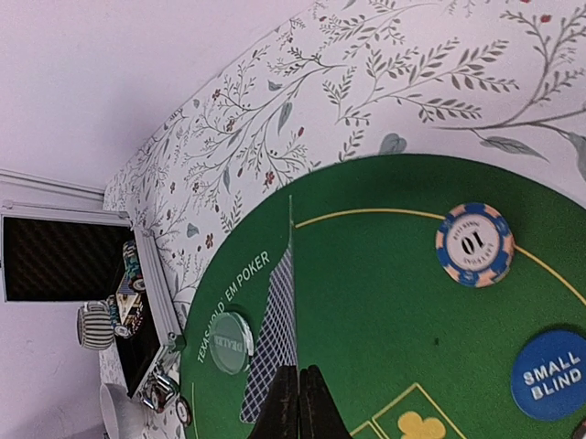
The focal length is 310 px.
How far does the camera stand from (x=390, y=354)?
0.173 meters

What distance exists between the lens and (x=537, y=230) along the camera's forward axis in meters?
0.127

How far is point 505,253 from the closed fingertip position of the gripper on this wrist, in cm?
10.9

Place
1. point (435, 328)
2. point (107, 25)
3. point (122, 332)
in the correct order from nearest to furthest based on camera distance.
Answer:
1. point (435, 328)
2. point (107, 25)
3. point (122, 332)

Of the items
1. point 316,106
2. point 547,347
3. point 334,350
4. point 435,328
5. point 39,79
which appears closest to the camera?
point 547,347

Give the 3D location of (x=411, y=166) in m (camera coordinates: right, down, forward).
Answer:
(0.073, -0.032, 0.185)

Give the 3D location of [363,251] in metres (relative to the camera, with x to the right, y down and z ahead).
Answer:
(0.045, 0.021, 0.199)

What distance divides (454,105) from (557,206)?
0.088 m

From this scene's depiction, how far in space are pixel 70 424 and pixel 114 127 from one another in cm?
82.7

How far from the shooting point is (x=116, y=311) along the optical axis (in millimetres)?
462

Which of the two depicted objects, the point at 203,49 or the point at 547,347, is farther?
the point at 203,49

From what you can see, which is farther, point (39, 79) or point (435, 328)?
point (39, 79)

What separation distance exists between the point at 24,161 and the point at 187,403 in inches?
27.71

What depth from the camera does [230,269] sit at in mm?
296

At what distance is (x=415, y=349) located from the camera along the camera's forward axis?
163 mm

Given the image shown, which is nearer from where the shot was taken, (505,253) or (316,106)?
(505,253)

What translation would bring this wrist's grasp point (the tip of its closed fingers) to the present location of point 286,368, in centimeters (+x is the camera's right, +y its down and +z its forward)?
(-0.4, -0.7, -0.6)

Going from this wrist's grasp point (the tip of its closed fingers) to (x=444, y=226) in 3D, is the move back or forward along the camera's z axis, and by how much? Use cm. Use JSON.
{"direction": "forward", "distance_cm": 5.5}

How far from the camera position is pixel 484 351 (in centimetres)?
13.5

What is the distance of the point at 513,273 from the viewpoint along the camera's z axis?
133 millimetres

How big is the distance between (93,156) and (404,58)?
0.670 meters

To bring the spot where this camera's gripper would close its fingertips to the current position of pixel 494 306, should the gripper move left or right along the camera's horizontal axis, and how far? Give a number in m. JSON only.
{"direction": "right", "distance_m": 0.104}

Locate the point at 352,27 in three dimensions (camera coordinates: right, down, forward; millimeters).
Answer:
(51, -167, 236)

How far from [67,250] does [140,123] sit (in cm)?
25.5

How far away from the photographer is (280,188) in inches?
10.38

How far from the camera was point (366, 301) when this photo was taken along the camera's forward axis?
0.192 meters

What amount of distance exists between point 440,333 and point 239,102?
0.997 feet
